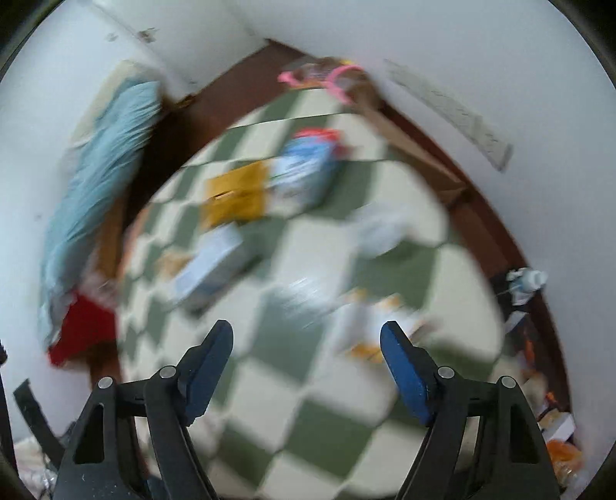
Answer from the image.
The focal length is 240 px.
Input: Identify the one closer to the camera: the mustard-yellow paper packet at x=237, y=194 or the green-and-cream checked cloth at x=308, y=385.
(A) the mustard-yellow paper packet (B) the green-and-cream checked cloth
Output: B
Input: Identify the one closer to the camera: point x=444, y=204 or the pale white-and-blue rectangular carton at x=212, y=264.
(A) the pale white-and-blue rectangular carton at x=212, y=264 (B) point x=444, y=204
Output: A
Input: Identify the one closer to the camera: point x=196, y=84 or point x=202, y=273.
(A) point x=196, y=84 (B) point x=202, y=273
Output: B
